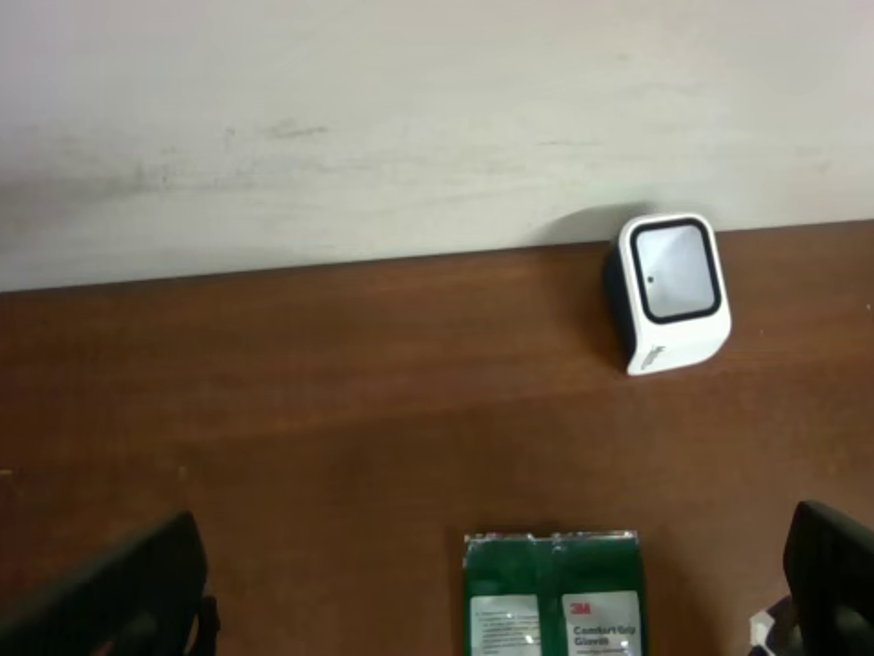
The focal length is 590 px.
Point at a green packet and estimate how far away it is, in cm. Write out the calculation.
Position in the image: (556, 604)
Endpoints: (465, 594), (643, 594)
Apparent size = 643 - 465 = 178 px
True size ≈ 13.9 cm
Depth = focal length × true size / apparent size = 590 × 13.9 / 178 = 46.1 cm
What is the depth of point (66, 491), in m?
0.443
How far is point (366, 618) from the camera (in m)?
0.434
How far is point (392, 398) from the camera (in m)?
0.504
